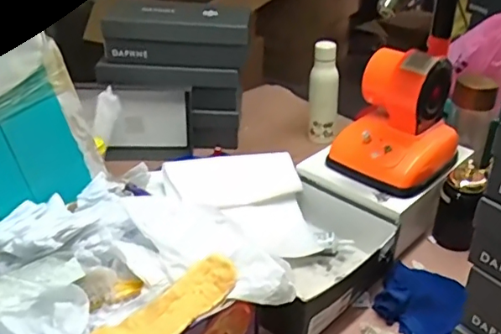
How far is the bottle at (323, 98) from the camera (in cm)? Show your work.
Edges: (323, 40), (323, 143)
Physical size ~ 23.3 cm
Size in the image = 143 - 40 = 103 px
Focal length ~ 570 px
Depth = focal length * physical size / size in the image = 570 * 23.3 / 103 = 128.9 cm
